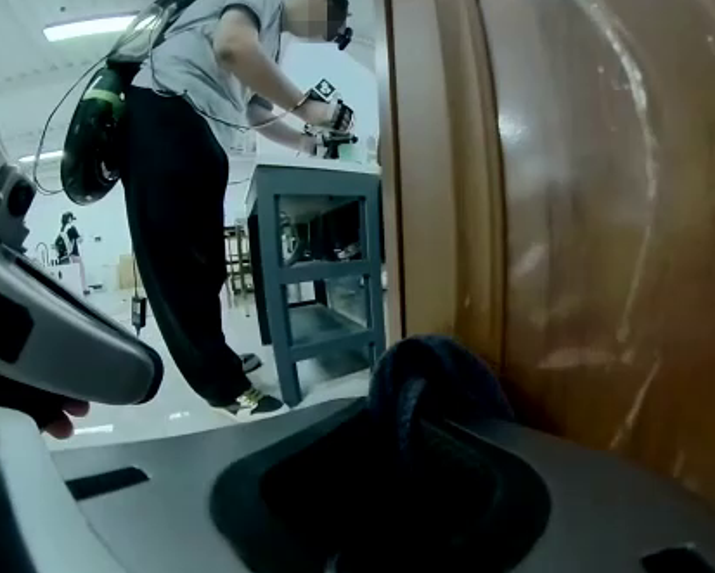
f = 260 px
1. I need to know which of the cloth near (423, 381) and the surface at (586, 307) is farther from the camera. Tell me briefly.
The cloth near (423, 381), I'd say.
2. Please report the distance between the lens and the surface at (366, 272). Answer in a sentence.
It's about 34.6 inches away.
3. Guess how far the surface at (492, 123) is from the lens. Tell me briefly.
Estimated at 2.9 inches.
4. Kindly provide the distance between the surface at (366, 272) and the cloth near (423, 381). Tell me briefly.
Looks like 31.2 inches.
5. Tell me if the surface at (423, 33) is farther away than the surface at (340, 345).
No
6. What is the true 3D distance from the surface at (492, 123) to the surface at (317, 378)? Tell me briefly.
Looks like 40.2 inches.
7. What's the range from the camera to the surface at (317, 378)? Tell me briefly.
Depth: 38.9 inches.
